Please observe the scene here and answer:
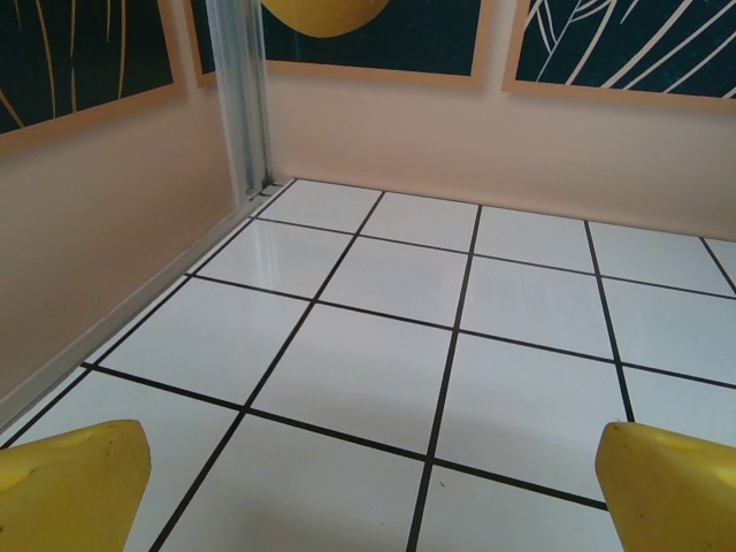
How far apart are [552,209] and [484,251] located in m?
0.146

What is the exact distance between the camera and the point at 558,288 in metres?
0.341

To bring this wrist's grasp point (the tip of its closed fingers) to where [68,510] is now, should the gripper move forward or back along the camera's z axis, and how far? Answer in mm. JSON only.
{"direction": "back", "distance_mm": 23}

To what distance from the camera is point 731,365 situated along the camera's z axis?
277 mm

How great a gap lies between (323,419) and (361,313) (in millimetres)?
91

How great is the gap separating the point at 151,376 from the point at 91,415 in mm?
35

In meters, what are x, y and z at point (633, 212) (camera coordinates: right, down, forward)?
(0.271, -0.067, 0.458)

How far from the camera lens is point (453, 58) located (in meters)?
0.431

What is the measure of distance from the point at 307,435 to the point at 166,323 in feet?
0.434

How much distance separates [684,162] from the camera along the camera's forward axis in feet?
1.383

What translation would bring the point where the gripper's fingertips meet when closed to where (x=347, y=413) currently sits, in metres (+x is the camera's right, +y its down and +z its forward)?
(-0.011, 0.037, 0.147)

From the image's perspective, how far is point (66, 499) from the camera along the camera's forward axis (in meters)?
0.070

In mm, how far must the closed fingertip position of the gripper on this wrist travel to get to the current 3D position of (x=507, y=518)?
138

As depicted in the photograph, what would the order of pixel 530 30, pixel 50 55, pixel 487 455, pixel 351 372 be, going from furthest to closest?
pixel 530 30 → pixel 50 55 → pixel 351 372 → pixel 487 455

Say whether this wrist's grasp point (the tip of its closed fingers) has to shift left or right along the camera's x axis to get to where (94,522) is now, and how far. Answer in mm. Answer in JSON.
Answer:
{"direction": "left", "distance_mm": 48}

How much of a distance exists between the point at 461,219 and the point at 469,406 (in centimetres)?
22.5

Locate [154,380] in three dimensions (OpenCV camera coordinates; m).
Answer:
(-0.120, 0.058, 0.257)

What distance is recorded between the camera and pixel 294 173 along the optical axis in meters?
0.545

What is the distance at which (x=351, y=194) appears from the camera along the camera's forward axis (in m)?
0.471

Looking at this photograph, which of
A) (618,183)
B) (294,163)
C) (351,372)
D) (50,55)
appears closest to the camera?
(351,372)

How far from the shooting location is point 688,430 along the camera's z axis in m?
0.236

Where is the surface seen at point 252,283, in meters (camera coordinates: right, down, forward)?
(-0.084, 0.004, 0.338)

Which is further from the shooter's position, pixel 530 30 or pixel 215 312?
pixel 530 30

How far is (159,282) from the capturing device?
36.9 centimetres

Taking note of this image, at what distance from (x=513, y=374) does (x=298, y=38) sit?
0.391 metres

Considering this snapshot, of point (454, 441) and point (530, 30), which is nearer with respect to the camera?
point (454, 441)
